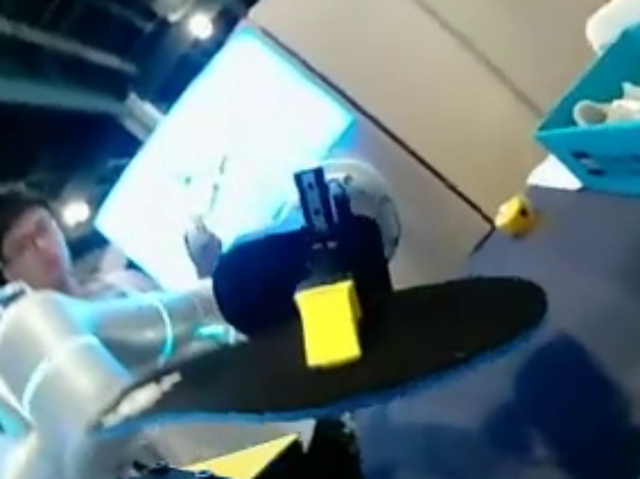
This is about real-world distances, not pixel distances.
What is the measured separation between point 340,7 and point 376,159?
74.0cm

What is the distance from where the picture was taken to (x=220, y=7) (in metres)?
5.845

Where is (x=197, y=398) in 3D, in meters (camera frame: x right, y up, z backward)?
(-0.057, -0.067, -0.199)

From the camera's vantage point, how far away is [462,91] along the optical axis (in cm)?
208.1

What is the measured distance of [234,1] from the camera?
5.867 meters

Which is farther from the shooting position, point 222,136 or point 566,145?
point 222,136

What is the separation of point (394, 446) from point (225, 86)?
1572 mm

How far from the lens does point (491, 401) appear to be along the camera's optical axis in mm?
588

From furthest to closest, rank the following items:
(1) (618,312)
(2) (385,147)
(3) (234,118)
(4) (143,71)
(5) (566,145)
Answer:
(4) (143,71), (2) (385,147), (3) (234,118), (5) (566,145), (1) (618,312)

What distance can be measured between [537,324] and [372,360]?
0.065m

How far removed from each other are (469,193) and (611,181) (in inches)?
58.40

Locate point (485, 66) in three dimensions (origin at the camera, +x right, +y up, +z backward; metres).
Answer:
(0.746, 0.851, -2.096)

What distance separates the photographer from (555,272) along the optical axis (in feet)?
2.157

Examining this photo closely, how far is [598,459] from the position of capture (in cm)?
36.0

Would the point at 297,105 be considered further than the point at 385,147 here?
No

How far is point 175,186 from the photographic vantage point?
191.3 cm

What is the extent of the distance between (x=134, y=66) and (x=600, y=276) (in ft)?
21.514

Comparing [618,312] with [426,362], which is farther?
[618,312]

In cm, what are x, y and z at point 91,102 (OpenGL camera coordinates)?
(-310.6, 174.2, -556.2)

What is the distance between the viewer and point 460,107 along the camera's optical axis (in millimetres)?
2079

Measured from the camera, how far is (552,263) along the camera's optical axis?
0.682m

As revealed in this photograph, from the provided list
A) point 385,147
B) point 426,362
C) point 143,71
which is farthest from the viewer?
point 143,71

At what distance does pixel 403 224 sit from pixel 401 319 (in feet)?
6.434
